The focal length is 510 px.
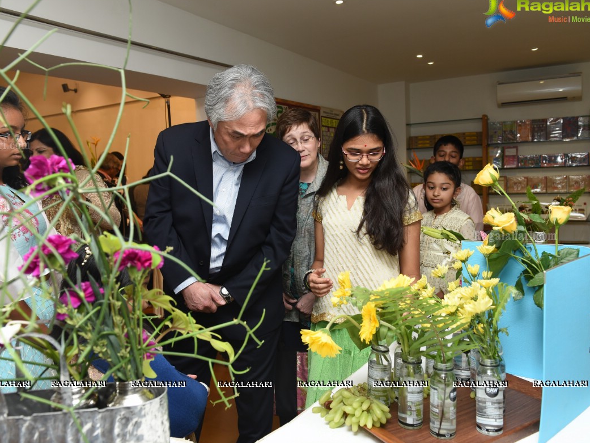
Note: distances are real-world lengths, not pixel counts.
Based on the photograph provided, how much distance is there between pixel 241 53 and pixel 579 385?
434cm

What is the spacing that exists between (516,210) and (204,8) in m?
3.52

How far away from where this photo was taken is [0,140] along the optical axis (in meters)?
1.48

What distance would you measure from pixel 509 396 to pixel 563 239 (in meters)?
6.72

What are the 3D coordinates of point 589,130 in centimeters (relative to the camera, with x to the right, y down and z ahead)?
(378, -117, 662)

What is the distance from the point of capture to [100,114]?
21.8ft

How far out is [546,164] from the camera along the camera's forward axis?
268 inches

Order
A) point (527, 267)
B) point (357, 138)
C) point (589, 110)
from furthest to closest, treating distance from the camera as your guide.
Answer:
point (589, 110) > point (357, 138) > point (527, 267)

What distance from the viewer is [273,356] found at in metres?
1.95

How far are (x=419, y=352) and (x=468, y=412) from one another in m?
0.19

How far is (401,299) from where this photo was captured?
1.04 meters

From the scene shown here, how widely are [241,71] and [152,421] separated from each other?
1.30m

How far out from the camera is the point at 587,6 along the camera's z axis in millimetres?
4442

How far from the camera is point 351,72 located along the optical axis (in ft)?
22.3

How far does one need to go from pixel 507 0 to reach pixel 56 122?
5626 mm

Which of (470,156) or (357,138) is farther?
(470,156)

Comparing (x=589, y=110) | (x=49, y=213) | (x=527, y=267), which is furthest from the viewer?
(x=589, y=110)

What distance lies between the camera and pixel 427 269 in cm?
273

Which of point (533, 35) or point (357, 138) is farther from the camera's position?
point (533, 35)

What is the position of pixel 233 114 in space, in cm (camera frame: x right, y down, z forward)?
(-20, -34, 162)

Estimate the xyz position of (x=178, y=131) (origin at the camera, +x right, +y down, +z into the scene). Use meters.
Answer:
(-0.43, -0.33, 1.86)

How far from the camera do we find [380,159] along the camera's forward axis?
188 centimetres

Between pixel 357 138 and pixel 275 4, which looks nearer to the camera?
pixel 357 138
